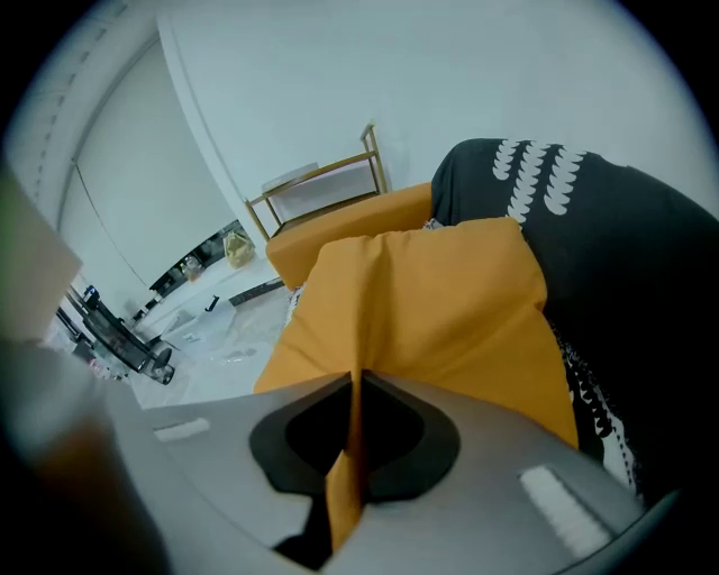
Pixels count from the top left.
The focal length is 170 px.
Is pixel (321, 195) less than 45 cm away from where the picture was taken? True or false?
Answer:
False
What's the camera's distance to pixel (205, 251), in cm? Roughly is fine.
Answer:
Roughly 136 cm from the viewpoint.
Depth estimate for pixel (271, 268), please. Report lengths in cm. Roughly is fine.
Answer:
Close to 124 cm.
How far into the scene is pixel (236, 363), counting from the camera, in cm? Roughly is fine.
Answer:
Pixel (236, 363) sits about 59 cm away.
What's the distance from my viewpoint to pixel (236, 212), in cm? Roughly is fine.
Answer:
About 94 cm.
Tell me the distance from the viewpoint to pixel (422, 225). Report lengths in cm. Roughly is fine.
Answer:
I'd say 48 cm.
